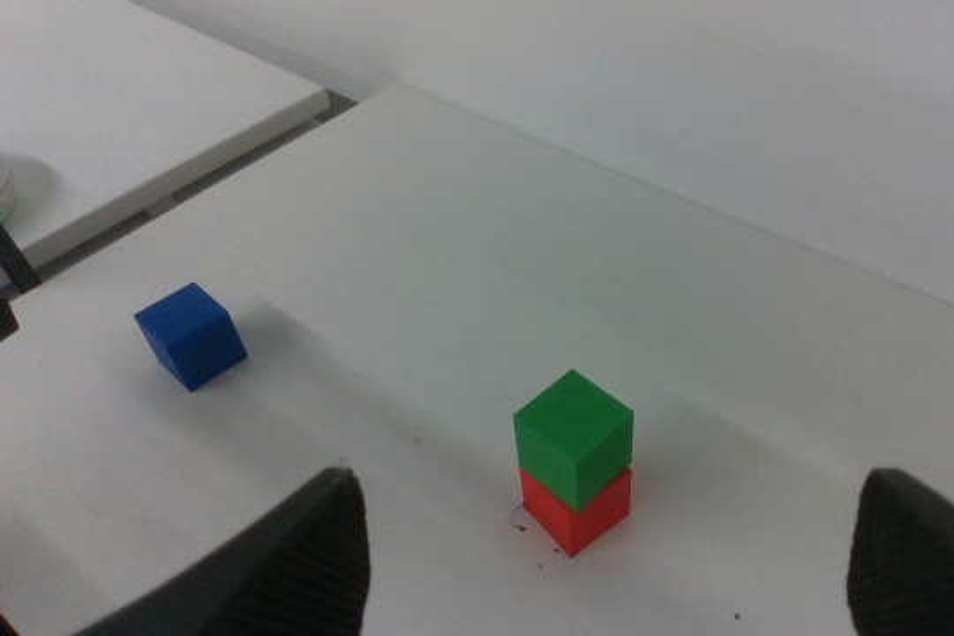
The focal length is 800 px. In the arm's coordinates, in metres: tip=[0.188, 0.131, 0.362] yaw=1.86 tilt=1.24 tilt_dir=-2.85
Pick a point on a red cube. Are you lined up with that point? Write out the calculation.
Red cube: pixel (578, 506)
Where the gripper would land if lowered vertically: below the picture
Offset right in the picture ~ 0.000 m
Offset up in the picture ~ 0.220 m
Picture right, in the arm's axes = (cos(yaw), sin(yaw)) = (cos(1.86), sin(1.86)) = (-0.285, 0.958)
Picture up, in the arm's axes = (-sin(yaw), cos(yaw)) = (-0.958, -0.285)
Move = offset right * picture right + offset up * picture up = 0.000 * (-0.285, 0.958) + 0.220 * (-0.958, -0.285) = (-0.211, -0.063) m
Goal = tip + move = (0.188, 0.131) + (-0.211, -0.063) = (-0.023, 0.068) m
Length of the move = sqrt((-0.211)**2 + (-0.063)**2) = 0.220 m
Lined up (within 0.02 m)? 0.220 >= 0.02, so no
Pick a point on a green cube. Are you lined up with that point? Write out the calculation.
Green cube: pixel (573, 435)
Where the gripper would land if lowered vertically: below the picture
Offset right in the picture ~ -0.003 m
Offset up in the picture ~ 0.231 m
Picture right, in the arm's axes = (cos(yaw), sin(yaw)) = (cos(1.86), sin(1.86)) = (-0.285, 0.958)
Picture up, in the arm's axes = (-sin(yaw), cos(yaw)) = (-0.958, -0.285)
Move = offset right * picture right + offset up * picture up = -0.003 * (-0.285, 0.958) + 0.231 * (-0.958, -0.285) = (-0.220, -0.069) m
Goal = tip + move = (0.188, 0.131) + (-0.220, -0.069) = (-0.032, 0.062) m
Length of the move = sqrt((-0.220)**2 + (-0.069)**2) = 0.231 m
Lined up (within 0.02 m)? 0.231 >= 0.02, so no
